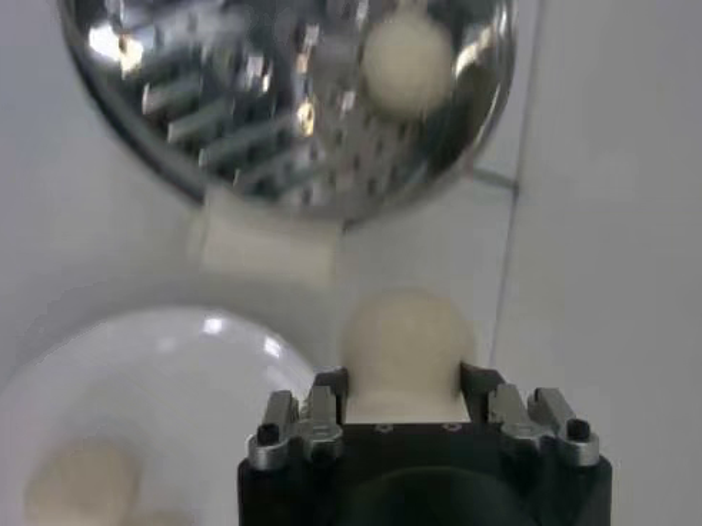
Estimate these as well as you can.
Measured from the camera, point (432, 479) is 13.0 cm away.
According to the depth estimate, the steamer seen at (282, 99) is 34.7 cm from the camera.
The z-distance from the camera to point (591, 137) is 60.1 cm.
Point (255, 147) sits 33.9 cm from the camera.
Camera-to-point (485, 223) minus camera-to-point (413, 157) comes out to 21.7 cm.
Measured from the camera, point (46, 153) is 42.6 cm away.
